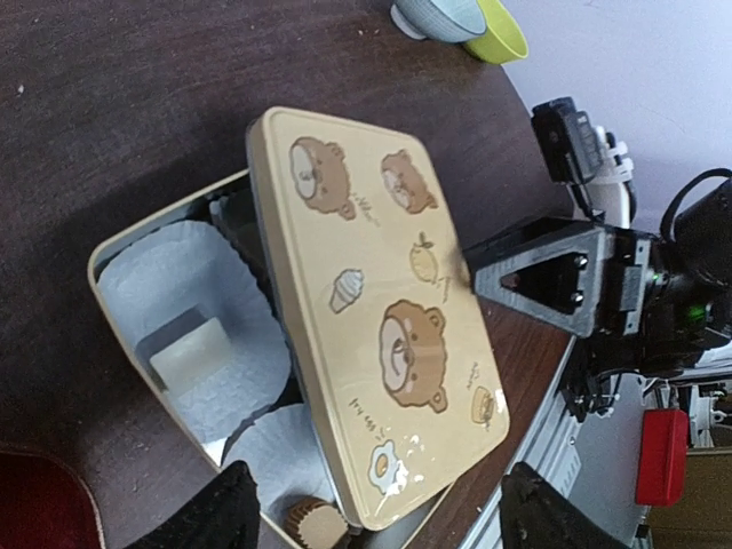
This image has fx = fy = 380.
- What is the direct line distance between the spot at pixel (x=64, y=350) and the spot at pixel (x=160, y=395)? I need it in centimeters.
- 6.7 cm
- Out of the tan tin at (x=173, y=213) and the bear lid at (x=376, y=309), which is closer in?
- the tan tin
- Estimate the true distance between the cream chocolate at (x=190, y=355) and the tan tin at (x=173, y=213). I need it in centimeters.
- 6.0 cm
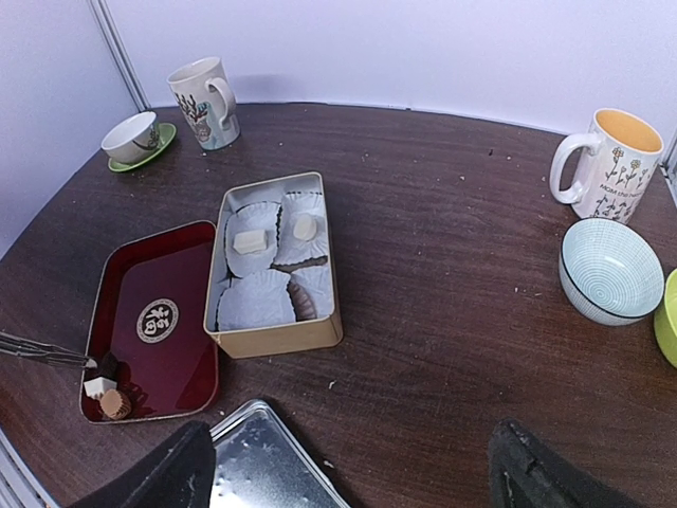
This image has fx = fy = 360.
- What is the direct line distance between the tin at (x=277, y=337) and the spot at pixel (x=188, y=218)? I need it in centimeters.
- 25.7 cm
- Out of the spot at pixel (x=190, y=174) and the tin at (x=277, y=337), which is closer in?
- the tin at (x=277, y=337)
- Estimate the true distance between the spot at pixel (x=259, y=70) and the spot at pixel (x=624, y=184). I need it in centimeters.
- 63.5 cm
